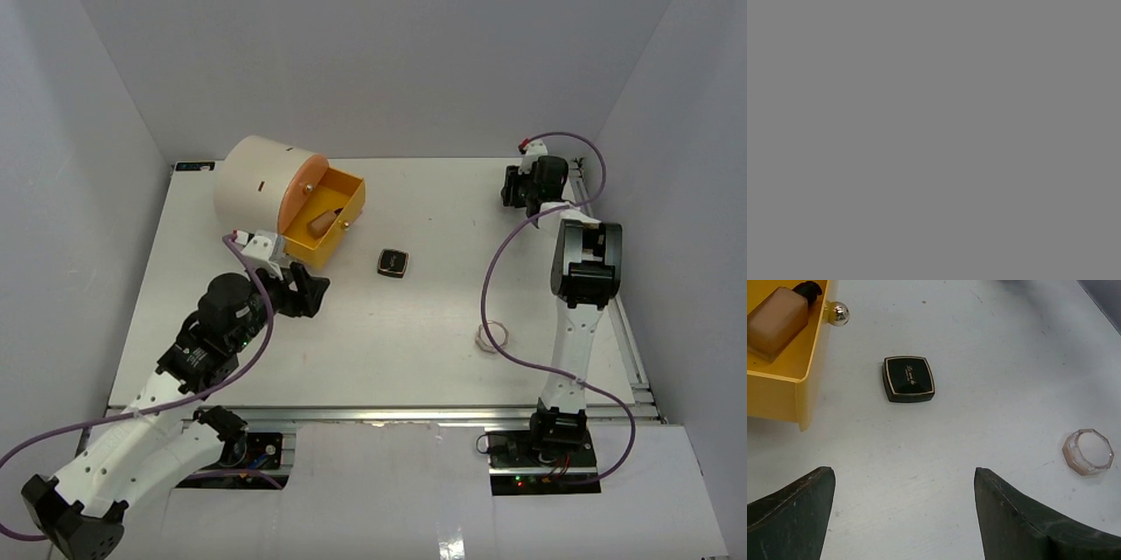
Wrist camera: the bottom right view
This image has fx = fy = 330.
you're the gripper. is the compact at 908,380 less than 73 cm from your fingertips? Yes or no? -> Yes
